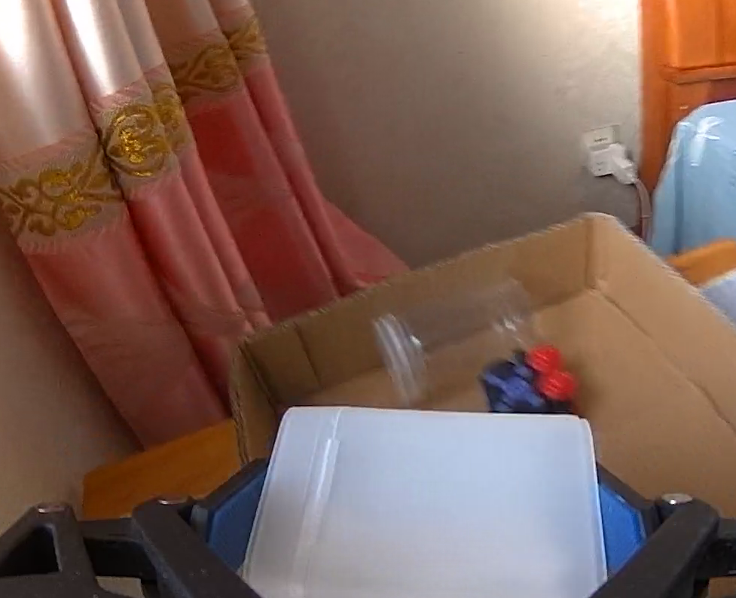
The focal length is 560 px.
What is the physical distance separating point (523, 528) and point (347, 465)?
0.140 ft

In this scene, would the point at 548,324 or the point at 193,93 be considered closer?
the point at 548,324

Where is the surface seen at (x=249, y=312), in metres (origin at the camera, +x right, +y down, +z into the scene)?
(-0.106, 0.011, 0.498)

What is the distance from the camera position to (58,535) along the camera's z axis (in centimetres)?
7.8

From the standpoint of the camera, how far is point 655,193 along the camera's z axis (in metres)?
0.981

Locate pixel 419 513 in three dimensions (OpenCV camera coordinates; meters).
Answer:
(0.011, 0.047, 0.116)

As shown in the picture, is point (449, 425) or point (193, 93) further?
point (193, 93)

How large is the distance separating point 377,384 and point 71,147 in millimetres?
259

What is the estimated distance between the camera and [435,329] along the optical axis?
324 millimetres

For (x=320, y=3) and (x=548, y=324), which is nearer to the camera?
(x=548, y=324)

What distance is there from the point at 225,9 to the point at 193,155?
0.236 meters

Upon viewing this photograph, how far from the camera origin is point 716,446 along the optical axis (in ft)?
0.839

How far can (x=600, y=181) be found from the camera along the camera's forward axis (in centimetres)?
115.1

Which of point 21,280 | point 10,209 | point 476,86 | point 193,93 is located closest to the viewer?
point 10,209

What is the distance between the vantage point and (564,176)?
1125 millimetres

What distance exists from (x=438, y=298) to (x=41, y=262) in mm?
300

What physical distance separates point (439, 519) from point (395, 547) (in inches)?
0.46

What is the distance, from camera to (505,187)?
1105 mm

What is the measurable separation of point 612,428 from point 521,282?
0.117m

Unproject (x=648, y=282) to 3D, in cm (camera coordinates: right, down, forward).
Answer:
(17.1, -1.2, 31.4)

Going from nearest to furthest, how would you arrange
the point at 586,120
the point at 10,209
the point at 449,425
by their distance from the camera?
the point at 449,425 < the point at 10,209 < the point at 586,120

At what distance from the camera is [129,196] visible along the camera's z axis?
374mm

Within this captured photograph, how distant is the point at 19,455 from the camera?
0.314 m
